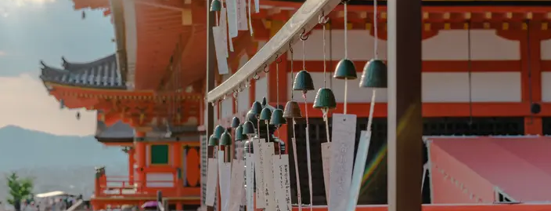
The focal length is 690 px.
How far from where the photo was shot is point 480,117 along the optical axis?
796 centimetres

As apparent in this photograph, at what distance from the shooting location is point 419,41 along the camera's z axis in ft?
5.98

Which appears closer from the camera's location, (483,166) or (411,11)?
(411,11)

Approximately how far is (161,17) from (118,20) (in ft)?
2.35

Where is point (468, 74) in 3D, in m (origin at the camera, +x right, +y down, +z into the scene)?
(2.23, -0.35, 7.94)

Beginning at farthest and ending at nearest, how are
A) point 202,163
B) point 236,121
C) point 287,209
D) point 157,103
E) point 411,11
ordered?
point 157,103, point 202,163, point 236,121, point 287,209, point 411,11

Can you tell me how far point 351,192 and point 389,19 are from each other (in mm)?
709

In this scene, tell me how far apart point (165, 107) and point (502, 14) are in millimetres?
14207

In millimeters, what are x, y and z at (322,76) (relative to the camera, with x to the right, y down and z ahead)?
(530, -324, 7684)

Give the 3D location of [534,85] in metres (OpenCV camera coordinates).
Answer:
(2.97, -0.22, 7.89)

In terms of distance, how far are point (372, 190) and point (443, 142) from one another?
0.95 m

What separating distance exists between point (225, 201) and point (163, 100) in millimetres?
14306

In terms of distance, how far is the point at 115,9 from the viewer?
888 cm

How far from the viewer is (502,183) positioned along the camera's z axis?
22.0 ft

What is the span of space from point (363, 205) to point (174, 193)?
1479cm

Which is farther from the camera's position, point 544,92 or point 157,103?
point 157,103

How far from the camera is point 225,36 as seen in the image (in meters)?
5.70

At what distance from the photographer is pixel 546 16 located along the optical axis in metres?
7.25

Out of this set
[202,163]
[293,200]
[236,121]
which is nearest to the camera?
[236,121]

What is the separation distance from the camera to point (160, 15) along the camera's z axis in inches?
360

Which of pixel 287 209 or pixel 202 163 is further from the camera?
pixel 202 163

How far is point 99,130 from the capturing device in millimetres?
29679

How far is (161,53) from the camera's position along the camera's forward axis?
12.8m
